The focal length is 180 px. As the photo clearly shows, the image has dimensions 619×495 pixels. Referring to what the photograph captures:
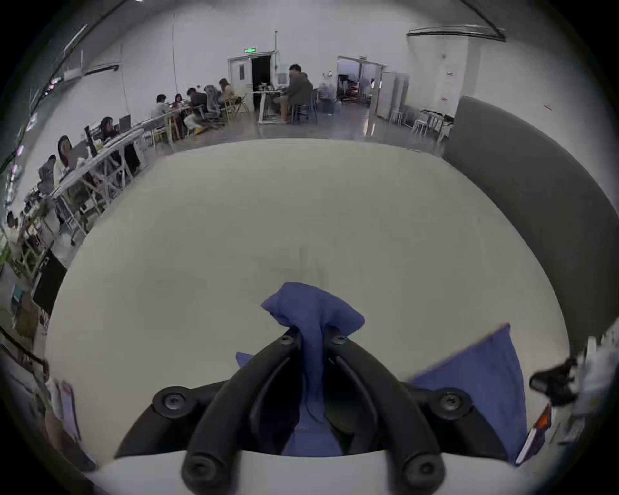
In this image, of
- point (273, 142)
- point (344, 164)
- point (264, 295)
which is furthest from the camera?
point (273, 142)

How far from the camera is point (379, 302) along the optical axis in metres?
0.31

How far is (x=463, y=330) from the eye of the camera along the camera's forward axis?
259 mm

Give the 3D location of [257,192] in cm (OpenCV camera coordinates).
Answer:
(-15.8, -16.5, 51.9)

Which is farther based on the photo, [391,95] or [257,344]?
[391,95]

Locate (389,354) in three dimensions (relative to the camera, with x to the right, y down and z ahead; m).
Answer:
(0.129, 0.171, 0.246)

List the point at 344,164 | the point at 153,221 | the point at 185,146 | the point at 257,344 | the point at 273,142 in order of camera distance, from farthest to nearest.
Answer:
the point at 185,146 > the point at 273,142 > the point at 344,164 > the point at 153,221 > the point at 257,344

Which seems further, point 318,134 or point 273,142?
point 318,134

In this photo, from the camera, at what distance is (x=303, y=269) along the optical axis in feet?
1.15

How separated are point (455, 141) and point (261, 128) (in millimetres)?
3473

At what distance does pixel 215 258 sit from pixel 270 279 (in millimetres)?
132

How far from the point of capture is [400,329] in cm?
27.3

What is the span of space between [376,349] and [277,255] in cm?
25.4

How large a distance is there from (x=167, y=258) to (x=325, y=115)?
554.7 cm

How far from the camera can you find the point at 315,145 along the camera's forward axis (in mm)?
840

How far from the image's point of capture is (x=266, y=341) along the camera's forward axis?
0.845 ft

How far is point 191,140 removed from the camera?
9.336ft

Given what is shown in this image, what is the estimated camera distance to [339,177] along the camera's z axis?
23.88 inches

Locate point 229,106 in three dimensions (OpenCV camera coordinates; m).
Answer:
(-2.084, -3.697, 3.541)

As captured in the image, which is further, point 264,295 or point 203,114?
point 203,114

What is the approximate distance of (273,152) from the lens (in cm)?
75.7

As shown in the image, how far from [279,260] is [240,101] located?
6.07 m

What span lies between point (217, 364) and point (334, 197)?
0.49 metres
